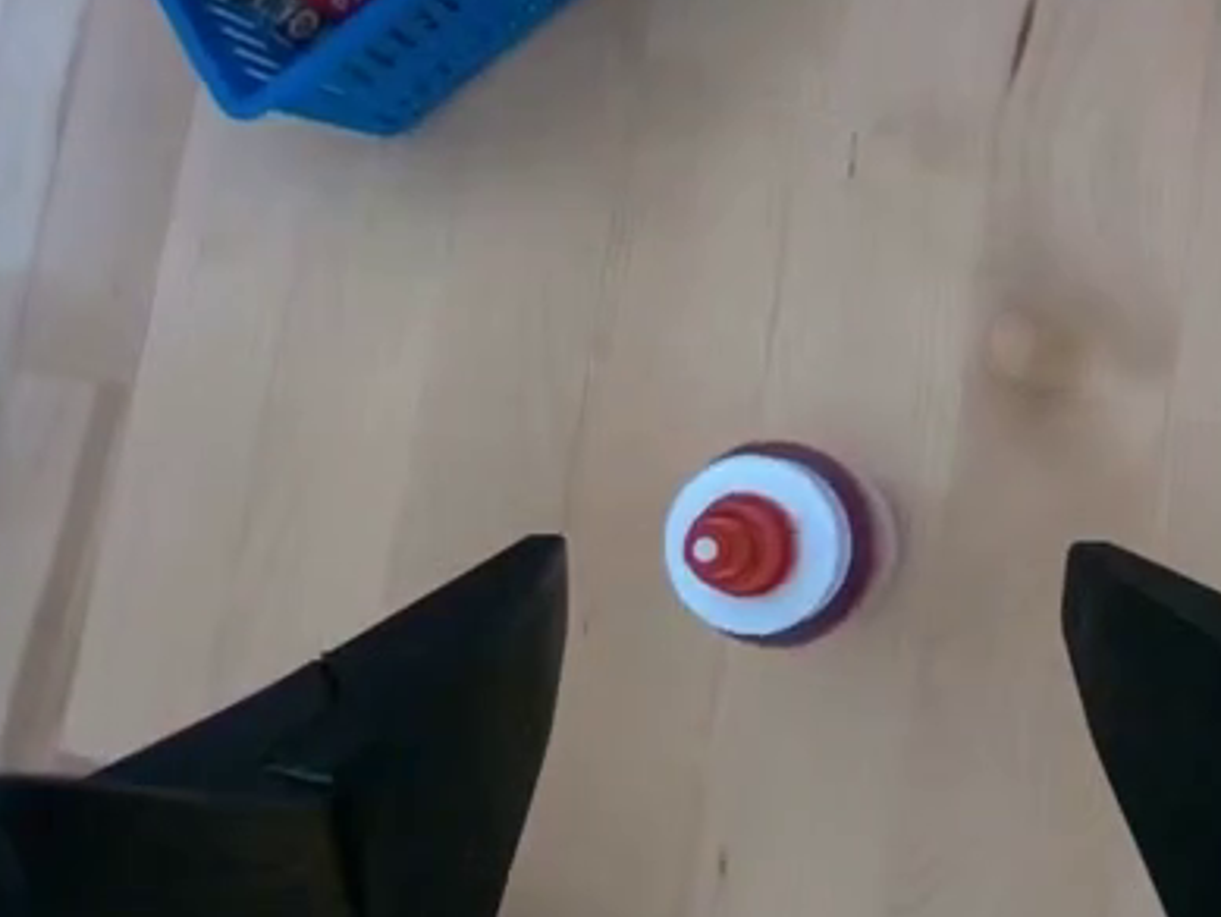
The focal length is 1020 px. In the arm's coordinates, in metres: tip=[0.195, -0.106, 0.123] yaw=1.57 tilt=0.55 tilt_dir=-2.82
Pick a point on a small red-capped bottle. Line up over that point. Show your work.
Small red-capped bottle: at (783, 535)
Going straight down, the gripper lands at: (845, 583)
Error right in the image ~ -0.008 m
Error up in the image ~ 0.007 m
Image right, in the arm's axes = (cos(yaw), sin(yaw)) = (cos(1.57), sin(1.57)) = (0.001, 1.000)
Image up, in the arm's axes = (-sin(yaw), cos(yaw)) = (-1.000, 0.001)
Move = error right * image right + error up * image up = -0.008 * (0.001, 1.000) + 0.007 * (-1.000, 0.001) = (-0.007, -0.008) m
Target = tip + move = (0.195, -0.106) + (-0.007, -0.008) = (0.188, -0.114) m
Length of the move = sqrt((-0.007)**2 + (-0.008)**2) = 0.011 m
Lined up before the move (within 0.02 m)? 0.011 < 0.02, so yes
